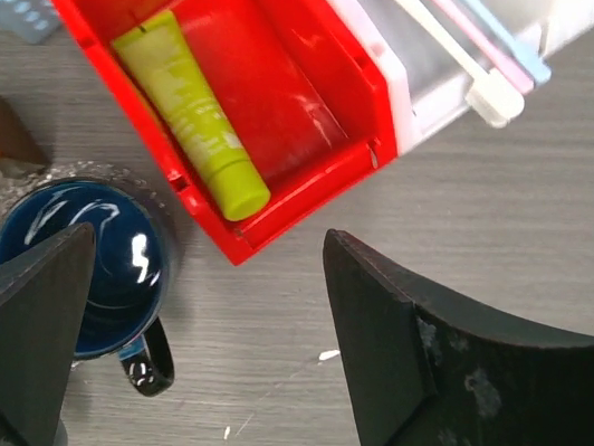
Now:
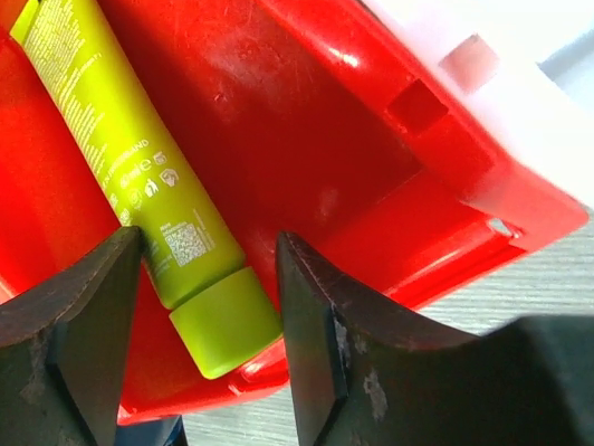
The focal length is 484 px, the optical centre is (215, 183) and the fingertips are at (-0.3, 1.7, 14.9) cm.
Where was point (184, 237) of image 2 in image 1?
[231, 139]
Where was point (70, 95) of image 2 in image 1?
[167, 73]
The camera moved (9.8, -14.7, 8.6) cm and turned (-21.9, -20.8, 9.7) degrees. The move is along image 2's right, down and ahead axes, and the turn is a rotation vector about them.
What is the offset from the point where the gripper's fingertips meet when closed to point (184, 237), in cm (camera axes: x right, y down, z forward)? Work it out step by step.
Match in image 1: (231, 139)
Lens distortion: small
Without the rotation = (231, 139) rotated by (21.9, 20.8, -9.7) degrees = (405, -99)
Disparity in y = -99 - 237 = -336 px
Pixels from centre = -99 - 183 = -282 px
Depth = (focal length * move down - pixels from centre * move ahead) / disparity = (484 * (-14.7) - (-282) * 8.6) / (-336) = (-7114.8 - (-2425.2)) / (-336) = -4689.6 / (-336) = 14.0 cm
Right of the camera = (x - centre x) * depth / focal length = (184 - 215) * 14.0 / 484 = -0.9 cm
Down from the camera = (y - centre y) * depth / focal length = (237 - 183) * 14.0 / 484 = 1.6 cm
Offset = (right, down, depth) - fingertips = (-0.9, 1.6, 14.0) - (-0.3, 1.7, 14.9) = (-0.6, -0.1, -0.9) cm
Between the fingers? yes
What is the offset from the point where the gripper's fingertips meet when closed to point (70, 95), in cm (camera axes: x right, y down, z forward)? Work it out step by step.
Match in image 1: (167, 73)
Lens distortion: small
Without the rotation = (167, 73) rotated by (21.9, 20.8, -9.7) degrees = (315, -164)
Disparity in y = -164 - 95 = -259 px
Pixels from centre = -164 - 183 = -347 px
Depth = (focal length * move down - pixels from centre * move ahead) / disparity = (484 * (-14.7) - (-347) * 8.6) / (-259) = (-7114.8 - (-2984.2)) / (-259) = -4130.6 / (-259) = 15.9 cm
Right of the camera = (x - centre x) * depth / focal length = (70 - 215) * 15.9 / 484 = -4.8 cm
Down from the camera = (y - centre y) * depth / focal length = (95 - 183) * 15.9 / 484 = -2.9 cm
Offset = (right, down, depth) - fingertips = (-4.8, -2.9, 15.9) - (-0.3, 1.7, 14.9) = (-4.5, -4.6, 1.0) cm
Between the fingers? no
